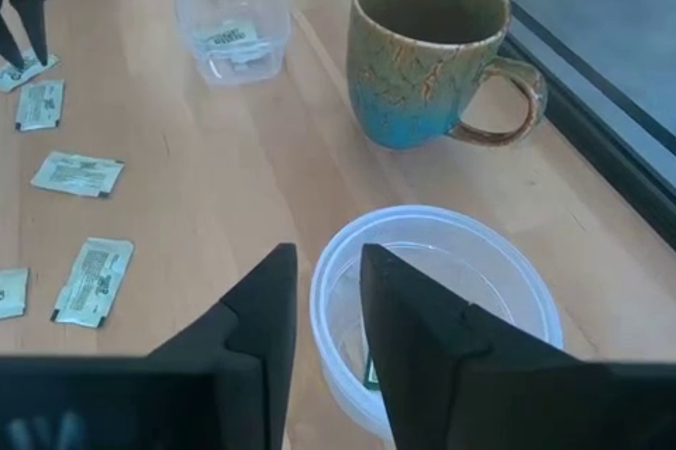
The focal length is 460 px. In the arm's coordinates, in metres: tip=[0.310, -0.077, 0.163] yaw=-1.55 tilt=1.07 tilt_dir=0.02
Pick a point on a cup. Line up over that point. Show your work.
Cup: at (431, 13)
Spot straight below the gripper: (300, 443)
Error right in the picture ≈ 0.100 m
Error up in the picture ≈ 0.262 m
Picture right, in the arm's axes = (cos(yaw), sin(yaw)) = (cos(-1.55), sin(-1.55)) = (0.021, -1.000)
Picture up, in the arm's axes = (-sin(yaw), cos(yaw)) = (1.000, 0.021)
Move = error right × picture right + error up × picture up = 0.100 × (0.021, -1.000) + 0.262 × (1.000, 0.021) = (0.264, -0.094) m
Target = tip + move = (0.310, -0.077) + (0.264, -0.094) = (0.574, -0.171) m
Length of the move = √(0.264² + (-0.094)²) = 0.280 m
Lined up before moving (within 0.02 m)? 0.280 ≥ 0.02, so no
